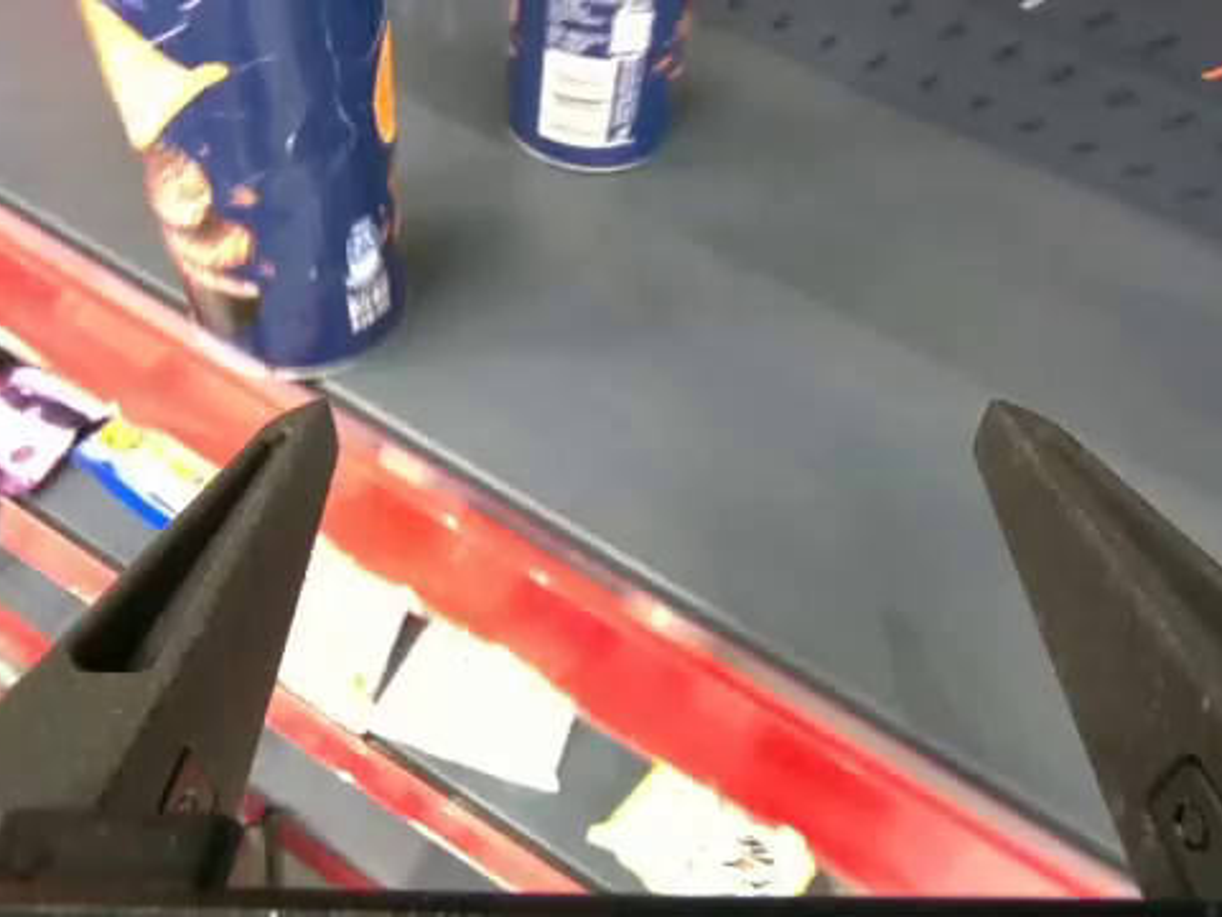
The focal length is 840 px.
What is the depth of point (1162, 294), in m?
0.339
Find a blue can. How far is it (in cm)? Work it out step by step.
Position in the image: (594, 47)
Opposite edges: (510, 85), (670, 85)
Apparent size = 670 - 510 = 160 px
Actual size ≈ 6.0 cm
Distance = focal length × actual size / apparent size = 840 × 6.0 / 160 = 31.5 cm
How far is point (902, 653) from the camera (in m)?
0.222
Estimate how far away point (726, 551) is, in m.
0.232
